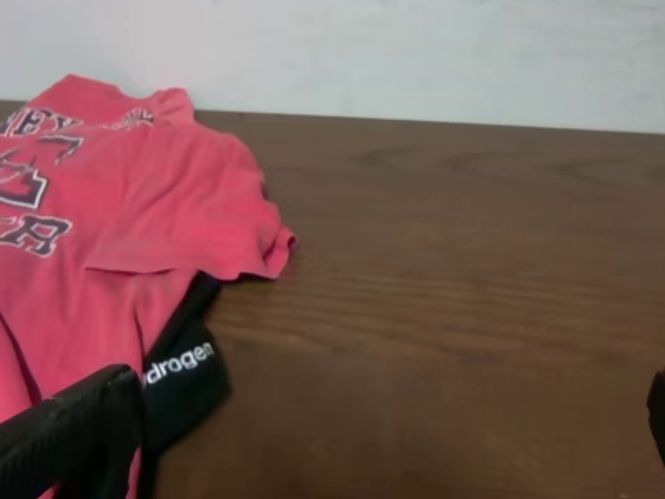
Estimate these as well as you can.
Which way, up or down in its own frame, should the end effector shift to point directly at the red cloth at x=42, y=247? Down.
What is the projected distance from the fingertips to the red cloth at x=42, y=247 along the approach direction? 21.9 centimetres.
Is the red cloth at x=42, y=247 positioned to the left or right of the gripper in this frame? Left.
